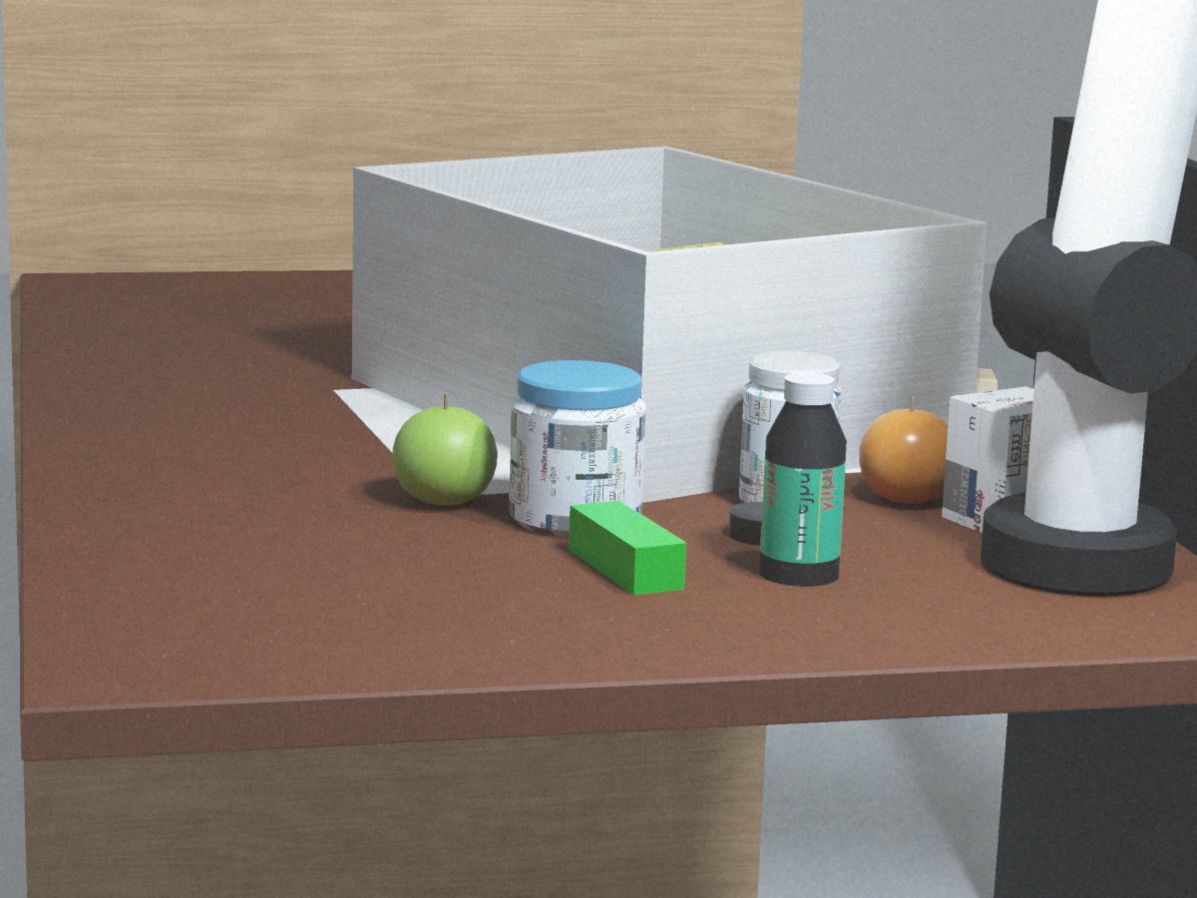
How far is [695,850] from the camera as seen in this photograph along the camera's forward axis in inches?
107.63

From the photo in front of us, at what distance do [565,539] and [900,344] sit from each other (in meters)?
0.328

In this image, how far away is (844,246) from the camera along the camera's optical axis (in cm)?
179.0

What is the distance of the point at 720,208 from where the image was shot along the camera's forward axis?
83.18 inches

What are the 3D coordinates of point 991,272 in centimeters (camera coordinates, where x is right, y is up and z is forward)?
(99.7, 44.7, 655.3)

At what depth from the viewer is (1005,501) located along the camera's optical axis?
64.84 inches

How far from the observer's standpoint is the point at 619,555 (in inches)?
61.59

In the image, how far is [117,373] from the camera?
2.053 meters

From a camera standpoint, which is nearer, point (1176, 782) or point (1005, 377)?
point (1176, 782)

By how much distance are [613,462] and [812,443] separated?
0.152m

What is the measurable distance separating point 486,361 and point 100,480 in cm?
30.0

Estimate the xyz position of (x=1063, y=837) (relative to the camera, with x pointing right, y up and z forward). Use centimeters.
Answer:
(47.7, -39.9, 264.7)

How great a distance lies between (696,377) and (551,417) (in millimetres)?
146

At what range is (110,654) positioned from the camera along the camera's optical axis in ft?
4.662

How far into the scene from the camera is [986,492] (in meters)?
1.688

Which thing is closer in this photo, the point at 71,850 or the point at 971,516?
the point at 971,516

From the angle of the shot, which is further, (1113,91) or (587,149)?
(587,149)

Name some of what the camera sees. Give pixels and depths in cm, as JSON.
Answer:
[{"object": "bottle", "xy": [803, 486], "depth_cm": 156.0}, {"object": "block", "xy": [627, 547], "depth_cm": 155.3}]
